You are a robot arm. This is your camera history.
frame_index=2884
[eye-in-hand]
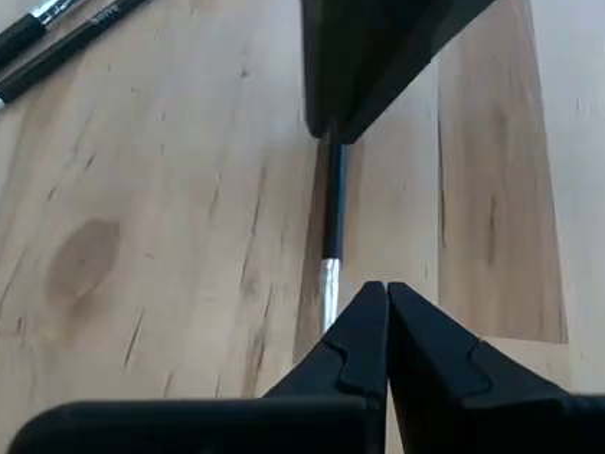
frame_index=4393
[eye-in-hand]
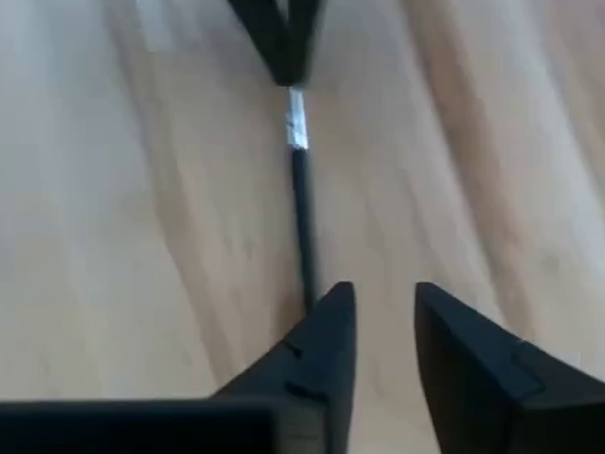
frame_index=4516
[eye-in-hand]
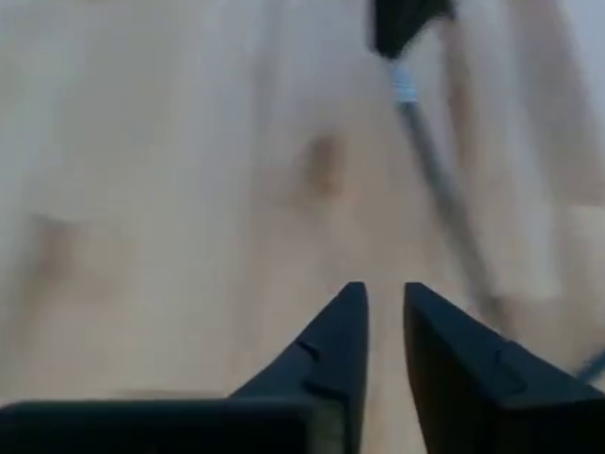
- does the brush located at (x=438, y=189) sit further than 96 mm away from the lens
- yep
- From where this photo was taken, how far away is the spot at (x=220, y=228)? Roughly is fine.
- About 200 mm from the camera.
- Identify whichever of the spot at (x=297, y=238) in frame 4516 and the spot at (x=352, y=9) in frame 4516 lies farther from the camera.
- The spot at (x=352, y=9) in frame 4516, it's more distant.
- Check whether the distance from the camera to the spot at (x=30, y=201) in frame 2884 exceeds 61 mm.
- yep
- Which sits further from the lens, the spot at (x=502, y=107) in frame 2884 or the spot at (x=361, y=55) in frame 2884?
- The spot at (x=502, y=107) in frame 2884 is further.
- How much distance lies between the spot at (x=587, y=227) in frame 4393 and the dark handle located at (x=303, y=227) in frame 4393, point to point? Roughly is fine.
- I'd say 93 mm.
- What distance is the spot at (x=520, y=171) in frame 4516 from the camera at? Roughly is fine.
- About 224 mm from the camera.
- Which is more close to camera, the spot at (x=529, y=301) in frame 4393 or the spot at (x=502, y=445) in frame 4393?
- The spot at (x=502, y=445) in frame 4393, by the look of it.
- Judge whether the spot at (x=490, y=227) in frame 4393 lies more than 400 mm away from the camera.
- nope
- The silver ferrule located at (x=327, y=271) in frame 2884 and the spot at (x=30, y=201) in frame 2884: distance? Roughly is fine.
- About 94 mm.
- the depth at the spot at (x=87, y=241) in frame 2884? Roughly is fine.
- 148 mm from the camera.
